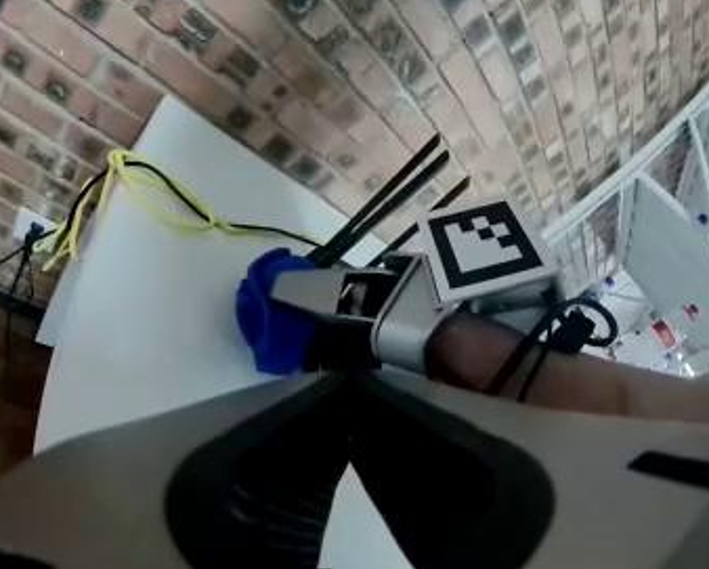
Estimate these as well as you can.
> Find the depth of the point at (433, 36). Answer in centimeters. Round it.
It's about 38 cm away.
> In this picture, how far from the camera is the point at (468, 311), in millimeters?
Looks like 167 mm.
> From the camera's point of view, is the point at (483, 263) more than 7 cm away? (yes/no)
Yes.
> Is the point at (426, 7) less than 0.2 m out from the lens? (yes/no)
No.
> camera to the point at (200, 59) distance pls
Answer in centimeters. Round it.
Its depth is about 33 cm.
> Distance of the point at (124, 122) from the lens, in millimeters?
Its depth is about 363 mm.
